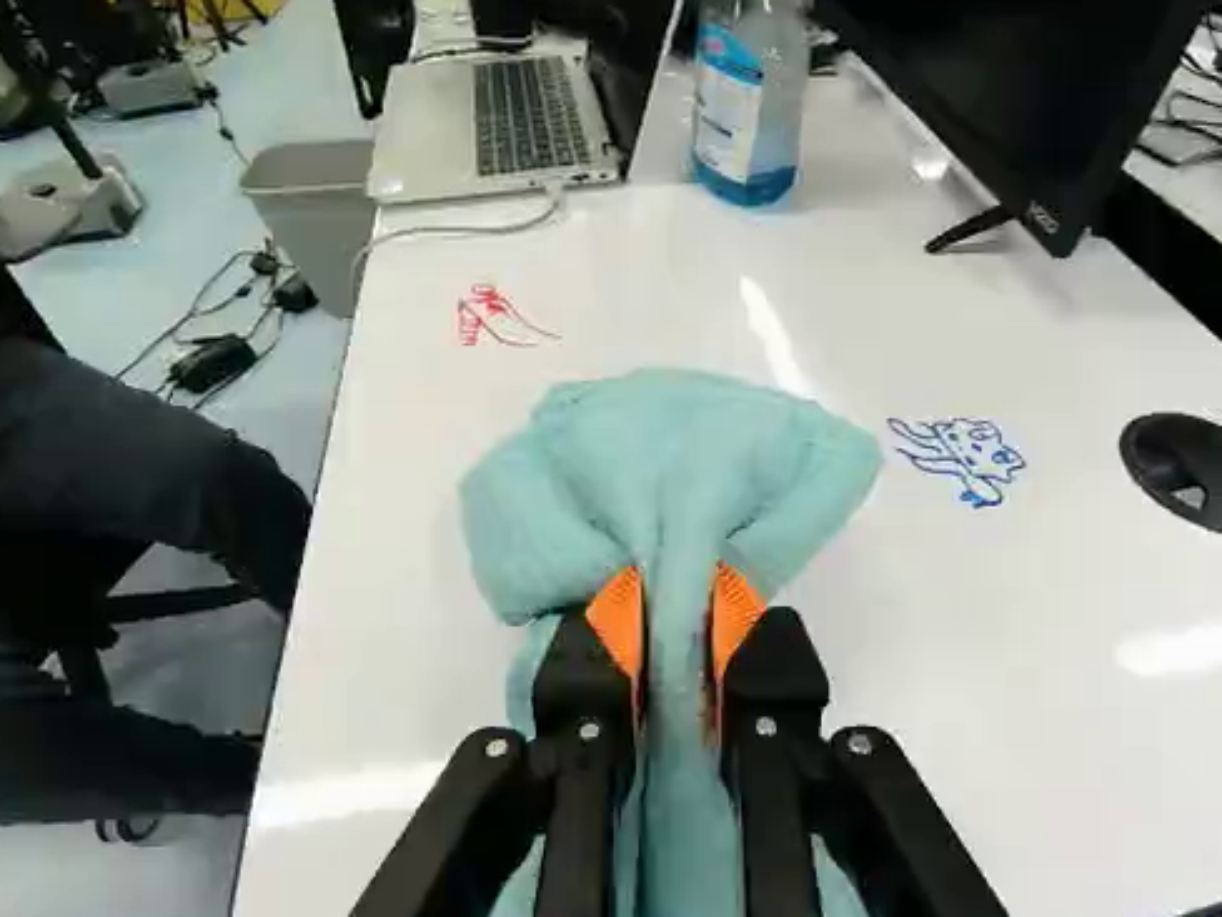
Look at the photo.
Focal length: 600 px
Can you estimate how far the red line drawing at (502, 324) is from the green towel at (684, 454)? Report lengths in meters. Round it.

About 0.29 m.

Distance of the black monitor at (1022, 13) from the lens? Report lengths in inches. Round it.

About 16 in.

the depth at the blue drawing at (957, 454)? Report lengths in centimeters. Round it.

About 35 cm.

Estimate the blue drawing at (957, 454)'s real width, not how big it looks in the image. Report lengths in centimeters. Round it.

About 7 cm.

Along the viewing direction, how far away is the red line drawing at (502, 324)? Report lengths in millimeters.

About 426 mm.

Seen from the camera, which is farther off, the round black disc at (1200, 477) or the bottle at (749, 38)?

The bottle.

